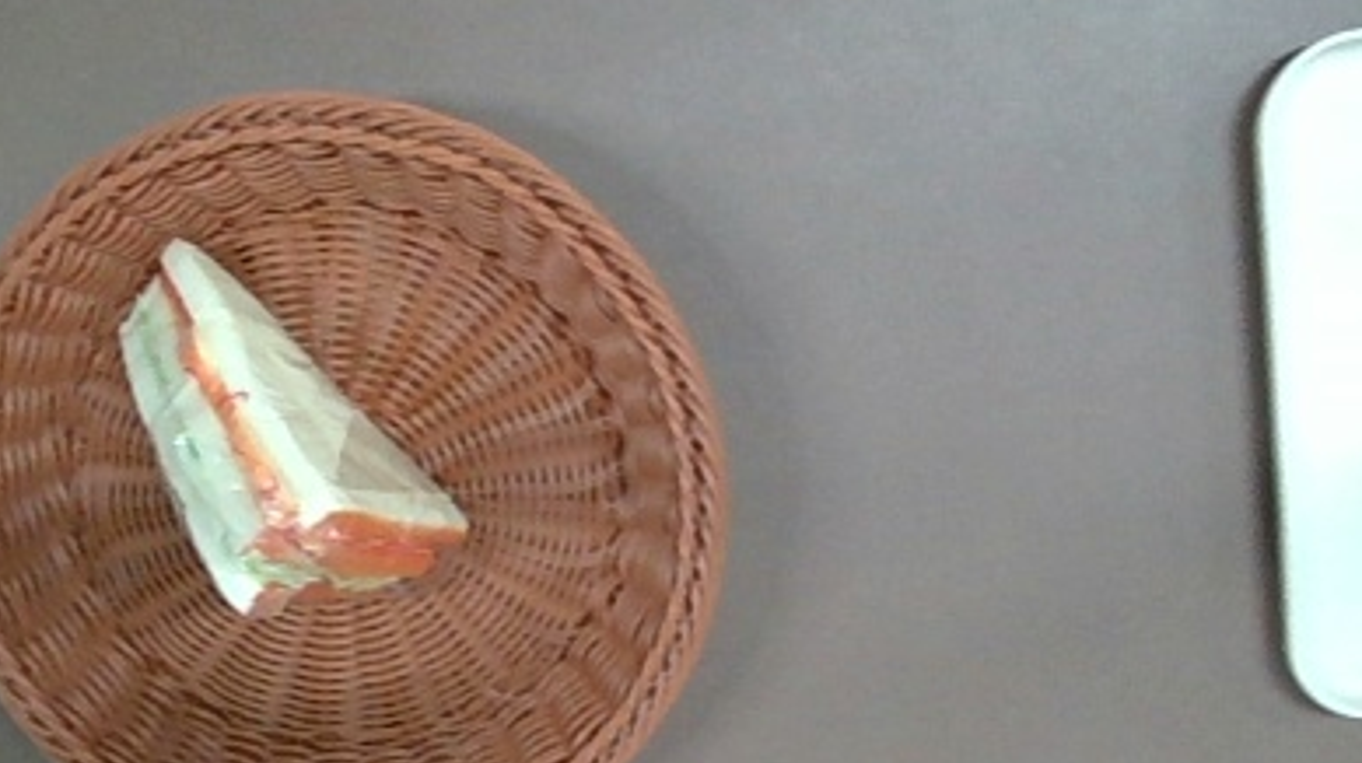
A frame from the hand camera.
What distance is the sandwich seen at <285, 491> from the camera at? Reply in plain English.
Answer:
The camera sees the sandwich seen at <285, 491> at a depth of 42.4 centimetres.
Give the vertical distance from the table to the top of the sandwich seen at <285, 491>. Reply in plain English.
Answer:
The top of the sandwich seen at <285, 491> is 12.8 centimetres above the table.
